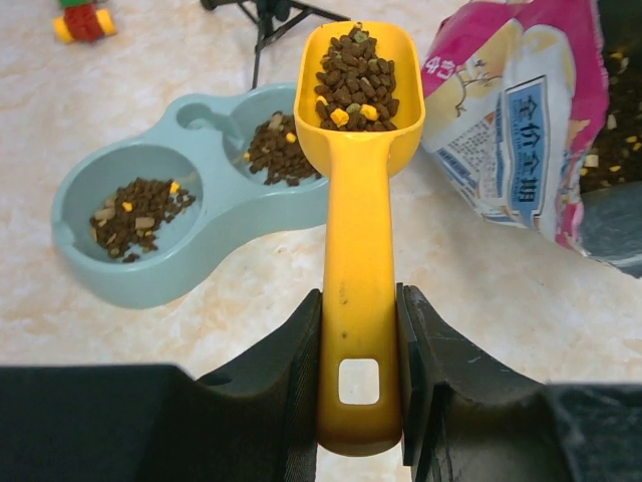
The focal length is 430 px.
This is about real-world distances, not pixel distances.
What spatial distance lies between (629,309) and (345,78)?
1.222 feet

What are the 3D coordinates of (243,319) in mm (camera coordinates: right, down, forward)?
(-69, 72, 403)

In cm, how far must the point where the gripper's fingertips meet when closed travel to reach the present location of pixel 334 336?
3.3

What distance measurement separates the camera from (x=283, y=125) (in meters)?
0.461

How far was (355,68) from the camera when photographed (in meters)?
0.219

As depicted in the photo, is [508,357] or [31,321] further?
[31,321]

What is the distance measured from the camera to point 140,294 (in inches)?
15.45

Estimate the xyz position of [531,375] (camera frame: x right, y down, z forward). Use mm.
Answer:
(190, 121, 373)

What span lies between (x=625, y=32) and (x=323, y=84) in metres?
0.326

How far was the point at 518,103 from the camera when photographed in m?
0.258

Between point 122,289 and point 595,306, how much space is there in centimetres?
43.7

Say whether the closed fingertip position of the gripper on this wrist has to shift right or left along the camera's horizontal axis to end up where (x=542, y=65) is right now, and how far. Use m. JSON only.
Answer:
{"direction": "right", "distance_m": 0.110}

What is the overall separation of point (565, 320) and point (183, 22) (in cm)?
56.9

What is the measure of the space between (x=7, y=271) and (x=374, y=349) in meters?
0.436

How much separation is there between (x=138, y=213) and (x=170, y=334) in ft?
0.397

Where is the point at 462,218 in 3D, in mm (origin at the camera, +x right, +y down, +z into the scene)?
(149, -24, 442)

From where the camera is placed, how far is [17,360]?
0.393 metres

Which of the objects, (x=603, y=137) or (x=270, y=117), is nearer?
(x=603, y=137)

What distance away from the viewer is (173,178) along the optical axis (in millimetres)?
452

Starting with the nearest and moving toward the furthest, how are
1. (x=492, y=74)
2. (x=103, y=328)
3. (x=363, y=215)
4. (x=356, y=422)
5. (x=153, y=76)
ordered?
(x=356, y=422)
(x=363, y=215)
(x=492, y=74)
(x=103, y=328)
(x=153, y=76)

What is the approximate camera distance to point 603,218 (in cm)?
25.2

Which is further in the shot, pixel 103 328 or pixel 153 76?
pixel 153 76

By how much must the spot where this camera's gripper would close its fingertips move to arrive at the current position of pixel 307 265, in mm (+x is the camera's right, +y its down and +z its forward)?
(-28, 4, 275)

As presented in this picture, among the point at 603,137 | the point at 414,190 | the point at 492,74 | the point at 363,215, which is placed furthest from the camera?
the point at 414,190

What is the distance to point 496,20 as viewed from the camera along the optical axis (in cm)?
29.6

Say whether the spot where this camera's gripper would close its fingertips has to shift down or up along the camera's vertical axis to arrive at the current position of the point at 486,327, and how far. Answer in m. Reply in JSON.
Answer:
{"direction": "down", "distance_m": 0.062}

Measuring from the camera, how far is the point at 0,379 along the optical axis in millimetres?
36
